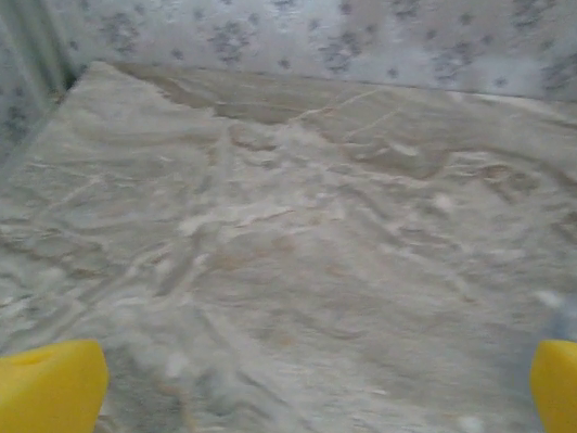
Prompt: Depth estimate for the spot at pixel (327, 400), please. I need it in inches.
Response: 9.9 inches

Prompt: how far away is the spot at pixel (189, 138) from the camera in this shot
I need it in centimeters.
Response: 39.5 centimeters

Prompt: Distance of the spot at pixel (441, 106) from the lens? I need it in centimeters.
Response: 43.0 centimeters

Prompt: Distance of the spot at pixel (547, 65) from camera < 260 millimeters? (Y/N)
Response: N

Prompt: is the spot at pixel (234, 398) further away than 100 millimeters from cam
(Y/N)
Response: Y

